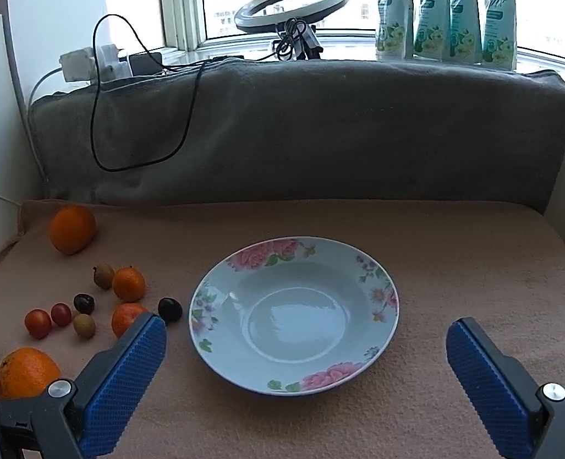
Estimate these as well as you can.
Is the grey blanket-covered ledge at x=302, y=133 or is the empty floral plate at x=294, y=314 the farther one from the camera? The grey blanket-covered ledge is farther.
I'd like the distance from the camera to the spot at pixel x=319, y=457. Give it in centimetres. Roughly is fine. Roughly 19 centimetres.
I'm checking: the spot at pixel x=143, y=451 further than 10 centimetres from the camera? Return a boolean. True
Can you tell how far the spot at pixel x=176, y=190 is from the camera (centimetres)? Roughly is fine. Close to 44 centimetres.
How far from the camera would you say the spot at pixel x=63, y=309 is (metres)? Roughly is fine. About 0.31 metres from the camera.
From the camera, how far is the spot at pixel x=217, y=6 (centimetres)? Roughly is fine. The camera is 100 centimetres from the spot at pixel x=217, y=6.
